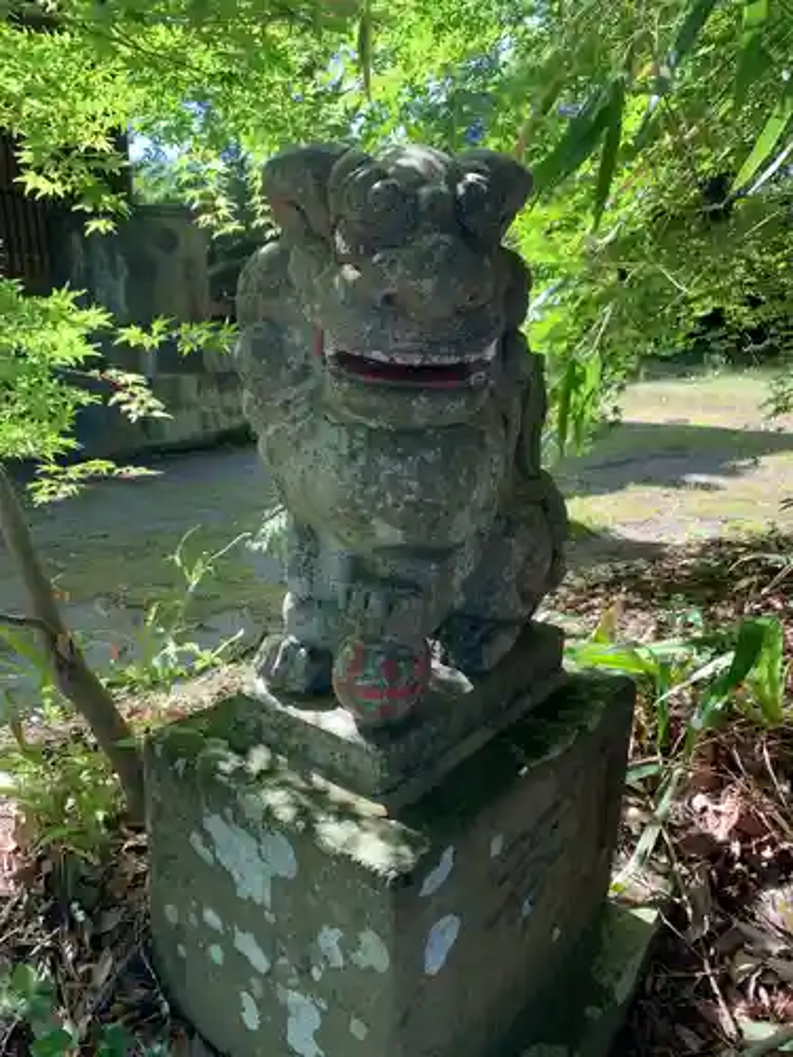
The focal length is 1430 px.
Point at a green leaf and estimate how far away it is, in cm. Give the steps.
Pixel: (610, 149)
Opposite edges: (595, 229), (620, 77)
Span in pixels = sqrt((620 - 595)**2 + (229 - 77)**2) = 154 px
True span ~ 17.3 cm
Distance from the camera = focal length * true span / span in pixels = 1430 * 17.3 / 154 = 160.6 cm
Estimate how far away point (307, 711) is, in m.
1.572
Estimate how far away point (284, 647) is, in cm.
162.8
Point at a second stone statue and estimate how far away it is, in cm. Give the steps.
Pixel: (398, 423)
Opposite edges: (385, 153), (407, 715)
Span in pixels = sqrt((407 - 385)**2 + (715 - 153)**2) = 562 px
True span ~ 57.8 cm
Distance from the camera = focal length * true span / span in pixels = 1430 * 57.8 / 562 = 147.1 cm
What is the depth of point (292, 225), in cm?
143.2
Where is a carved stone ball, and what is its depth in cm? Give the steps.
Pixel: (381, 679)
Opposite edges: (335, 685), (430, 673)
Span in pixels = sqrt((430 - 335)**2 + (685 - 673)**2) = 96 px
True span ~ 9.9 cm
Distance from the camera = focal length * true span / span in pixels = 1430 * 9.9 / 96 = 147.5 cm
